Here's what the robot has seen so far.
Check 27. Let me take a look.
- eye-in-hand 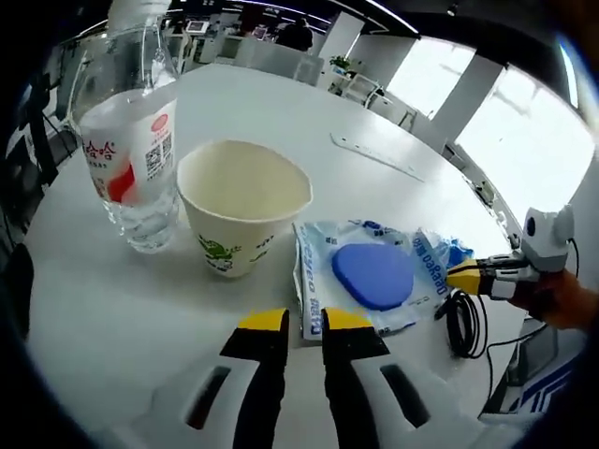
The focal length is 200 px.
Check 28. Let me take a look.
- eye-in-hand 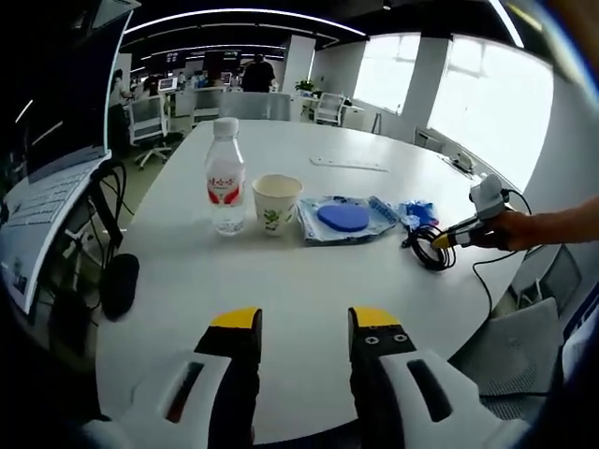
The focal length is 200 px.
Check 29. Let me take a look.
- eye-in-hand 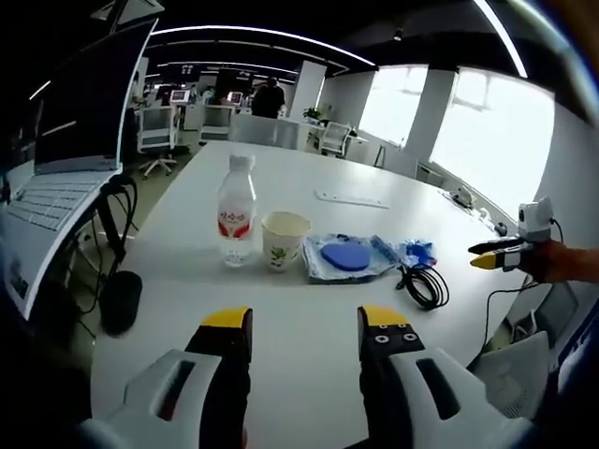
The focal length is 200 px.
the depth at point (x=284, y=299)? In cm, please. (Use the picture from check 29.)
27.3cm
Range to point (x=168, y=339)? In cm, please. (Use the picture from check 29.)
16.5cm
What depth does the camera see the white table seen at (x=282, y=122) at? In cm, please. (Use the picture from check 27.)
34.8cm
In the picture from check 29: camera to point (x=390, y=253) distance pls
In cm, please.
39.6cm
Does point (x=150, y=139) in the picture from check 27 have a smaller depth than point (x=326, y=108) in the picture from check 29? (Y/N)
Y
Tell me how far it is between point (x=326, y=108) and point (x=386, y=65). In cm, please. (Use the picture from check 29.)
269.3cm
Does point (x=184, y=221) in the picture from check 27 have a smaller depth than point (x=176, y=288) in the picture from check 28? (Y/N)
Y
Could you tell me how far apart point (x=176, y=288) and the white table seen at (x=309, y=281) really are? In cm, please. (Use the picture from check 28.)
18.2cm
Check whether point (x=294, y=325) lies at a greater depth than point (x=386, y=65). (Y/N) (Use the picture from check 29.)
N
